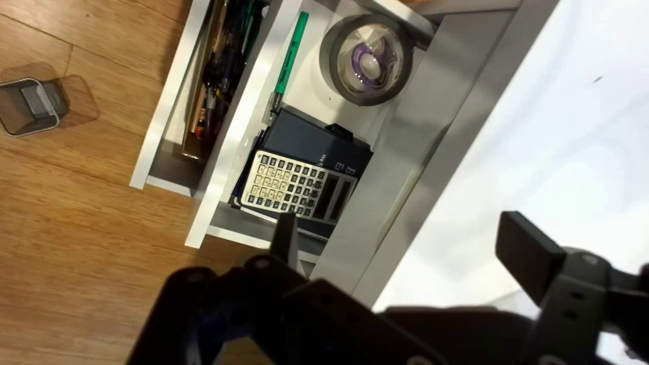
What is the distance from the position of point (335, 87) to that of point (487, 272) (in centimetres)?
24.5

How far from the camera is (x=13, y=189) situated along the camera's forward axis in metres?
0.855

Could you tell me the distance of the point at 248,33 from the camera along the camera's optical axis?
50.1cm

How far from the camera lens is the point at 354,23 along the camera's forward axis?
0.410 metres

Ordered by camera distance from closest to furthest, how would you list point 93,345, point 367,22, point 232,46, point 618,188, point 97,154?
point 618,188 → point 367,22 → point 232,46 → point 97,154 → point 93,345

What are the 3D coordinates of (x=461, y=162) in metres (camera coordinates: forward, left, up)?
(0.257, -0.093, 0.015)

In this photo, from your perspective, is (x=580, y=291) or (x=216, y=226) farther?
(x=216, y=226)

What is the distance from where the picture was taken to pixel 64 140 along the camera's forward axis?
84.4cm

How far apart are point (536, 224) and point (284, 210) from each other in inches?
10.89

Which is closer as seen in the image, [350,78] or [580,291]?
[580,291]

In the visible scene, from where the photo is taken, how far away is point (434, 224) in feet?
0.887

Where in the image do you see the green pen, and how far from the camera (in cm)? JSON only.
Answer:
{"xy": [293, 53], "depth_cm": 42.7}

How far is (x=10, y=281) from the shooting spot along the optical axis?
93.0 cm

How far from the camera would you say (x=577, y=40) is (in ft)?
0.796

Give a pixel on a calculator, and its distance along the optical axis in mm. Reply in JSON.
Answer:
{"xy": [299, 187], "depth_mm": 458}

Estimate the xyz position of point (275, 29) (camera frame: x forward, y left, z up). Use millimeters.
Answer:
(348, 48, 146)

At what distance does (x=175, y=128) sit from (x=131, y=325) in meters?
0.761

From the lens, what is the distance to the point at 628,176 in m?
0.305

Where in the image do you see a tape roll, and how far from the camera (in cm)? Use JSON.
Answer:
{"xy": [369, 61], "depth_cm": 41.1}

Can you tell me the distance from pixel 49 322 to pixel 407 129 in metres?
1.118
